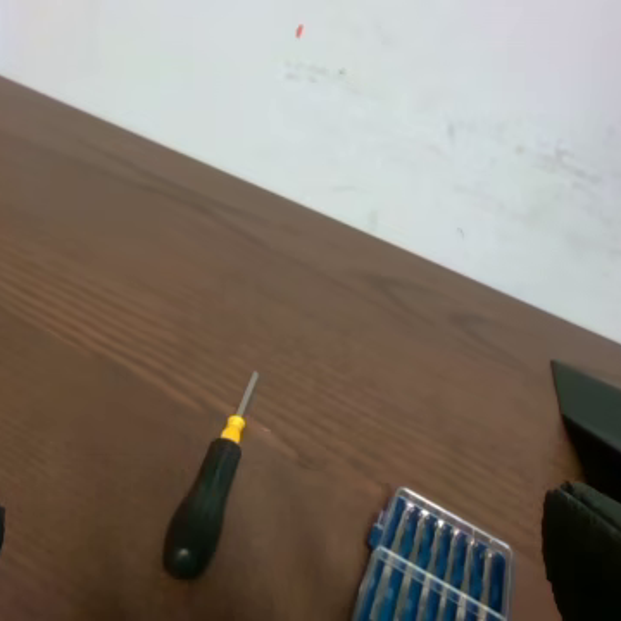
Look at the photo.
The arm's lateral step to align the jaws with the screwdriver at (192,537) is 3.6 centimetres to the left.
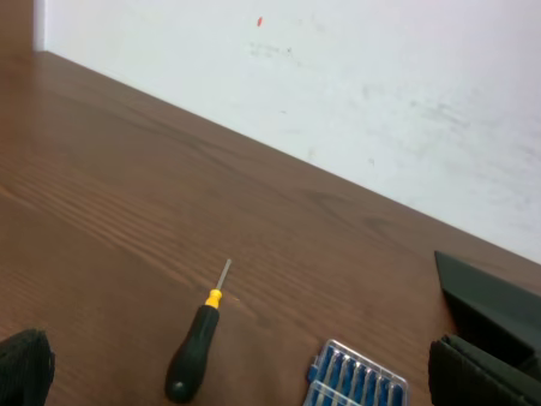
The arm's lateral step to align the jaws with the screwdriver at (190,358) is 3.5 centimetres to the left.
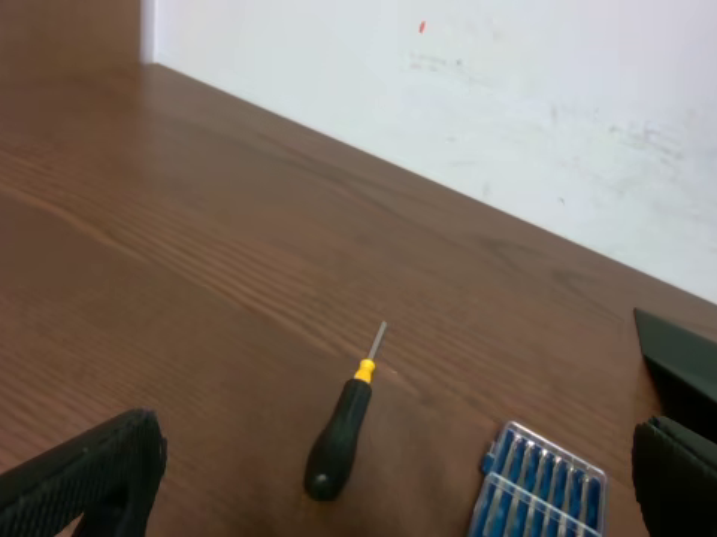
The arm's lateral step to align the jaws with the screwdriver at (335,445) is 3.5 centimetres to the left.
